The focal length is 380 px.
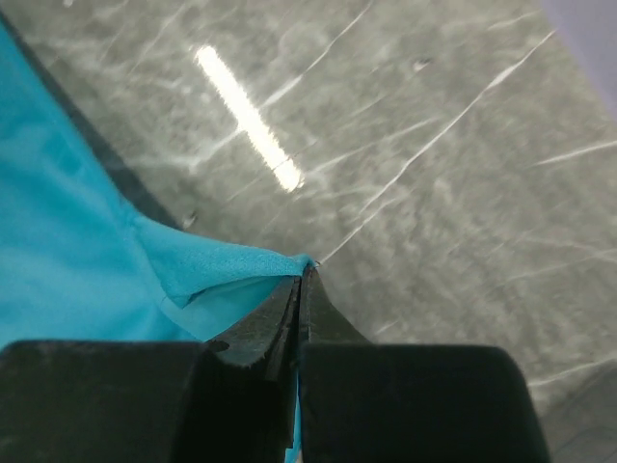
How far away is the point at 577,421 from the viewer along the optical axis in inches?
10.53

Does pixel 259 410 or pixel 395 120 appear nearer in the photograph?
pixel 259 410

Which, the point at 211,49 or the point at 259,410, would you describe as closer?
the point at 259,410

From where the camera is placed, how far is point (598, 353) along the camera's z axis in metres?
0.267

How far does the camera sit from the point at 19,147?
257 millimetres

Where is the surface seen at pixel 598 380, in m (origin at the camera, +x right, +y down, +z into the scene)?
(0.201, 0.108, 0.267)

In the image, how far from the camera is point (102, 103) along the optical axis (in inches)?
10.47

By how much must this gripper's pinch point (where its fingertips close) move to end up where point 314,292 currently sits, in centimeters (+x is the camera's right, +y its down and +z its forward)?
(0.5, 0.0, -3.6)

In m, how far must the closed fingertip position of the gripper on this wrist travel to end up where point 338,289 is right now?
0.122

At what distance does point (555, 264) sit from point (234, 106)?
0.253 metres

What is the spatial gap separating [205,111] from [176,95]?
0.078 feet

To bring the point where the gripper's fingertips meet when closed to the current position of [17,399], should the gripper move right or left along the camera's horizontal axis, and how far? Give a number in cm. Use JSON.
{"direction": "left", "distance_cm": 1.9}

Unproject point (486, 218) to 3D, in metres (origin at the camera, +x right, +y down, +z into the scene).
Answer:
(0.120, -0.008, 0.266)

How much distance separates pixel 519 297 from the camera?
10.51 inches

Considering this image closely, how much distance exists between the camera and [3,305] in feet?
0.844

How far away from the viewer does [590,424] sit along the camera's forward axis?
0.878 ft

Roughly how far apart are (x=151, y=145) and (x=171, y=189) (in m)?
0.034

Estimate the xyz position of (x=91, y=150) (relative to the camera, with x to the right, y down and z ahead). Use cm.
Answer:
(-15.8, -5.5, 26.4)

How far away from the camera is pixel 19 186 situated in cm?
25.7

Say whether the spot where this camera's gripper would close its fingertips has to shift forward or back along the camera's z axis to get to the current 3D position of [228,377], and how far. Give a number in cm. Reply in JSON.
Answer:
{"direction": "back", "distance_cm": 10.6}

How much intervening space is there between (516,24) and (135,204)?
0.297m

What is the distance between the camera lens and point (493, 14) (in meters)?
0.264

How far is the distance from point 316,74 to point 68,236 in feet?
0.664

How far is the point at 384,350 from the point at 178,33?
0.965 feet

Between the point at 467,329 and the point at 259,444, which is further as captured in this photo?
the point at 467,329
